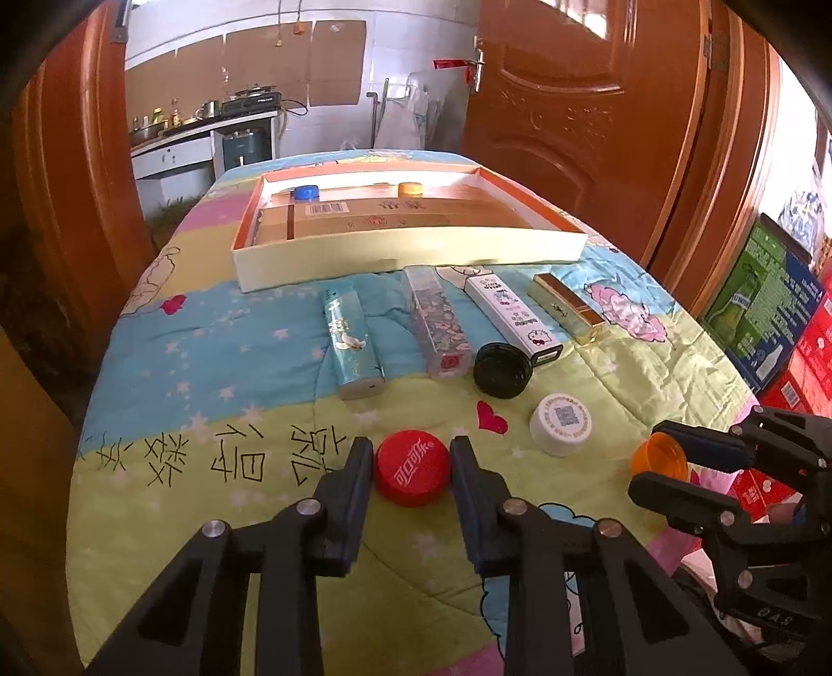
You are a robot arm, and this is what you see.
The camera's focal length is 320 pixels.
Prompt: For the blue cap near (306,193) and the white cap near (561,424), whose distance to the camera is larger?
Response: The blue cap.

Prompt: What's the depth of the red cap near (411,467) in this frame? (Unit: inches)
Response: It's roughly 4.4 inches from the lens.

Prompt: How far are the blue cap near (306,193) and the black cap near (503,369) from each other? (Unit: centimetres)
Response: My estimate is 30.3 centimetres.

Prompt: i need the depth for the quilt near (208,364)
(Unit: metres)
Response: Its depth is about 0.148 metres.

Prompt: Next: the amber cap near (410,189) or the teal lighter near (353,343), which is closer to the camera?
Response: The teal lighter is nearer.

